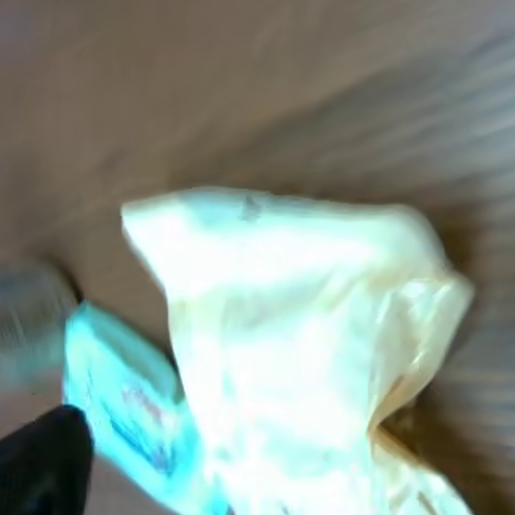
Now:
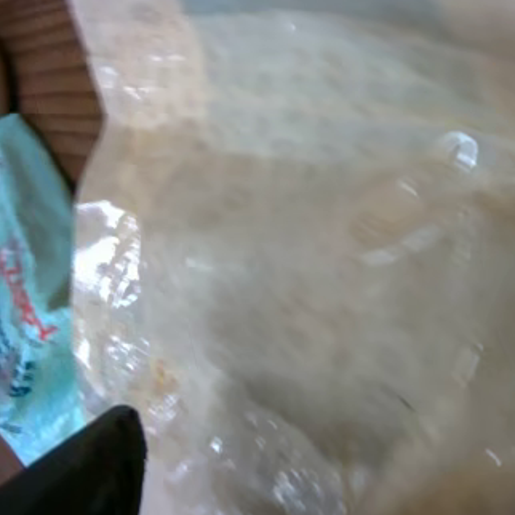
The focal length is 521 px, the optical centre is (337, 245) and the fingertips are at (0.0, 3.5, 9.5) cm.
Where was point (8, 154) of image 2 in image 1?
[96, 328]
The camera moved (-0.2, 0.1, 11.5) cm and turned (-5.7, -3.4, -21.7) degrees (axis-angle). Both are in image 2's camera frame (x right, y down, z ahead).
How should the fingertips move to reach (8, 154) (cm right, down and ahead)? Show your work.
In image 1: (96, 328)
Lens distortion: small
Without the rotation = (96, 328) rotated by (5.7, 3.4, 21.7) degrees = (129, 189)
Parallax in x = 129 − 8 = 121 px
Pixels from centre = 129 − 337 = -208 px
Depth = (focal length × move right − pixels from centre × move ahead) / parallax = (521 × (-0.2) − (-208) × 11.5) / 121 = (-104.2 − (-2392)) / 121 = 2287.8 / 121 = 18.9 cm
Right of the camera ≈ -12.1 cm
Down from the camera ≈ -3.4 cm
From the fingertips = (right, down, depth) − fingertips = (-12.1, -3.4, 18.9) − (0.0, 3.5, 9.5) = (-12.1, -6.9, 9.4) cm
Between the fingers? no
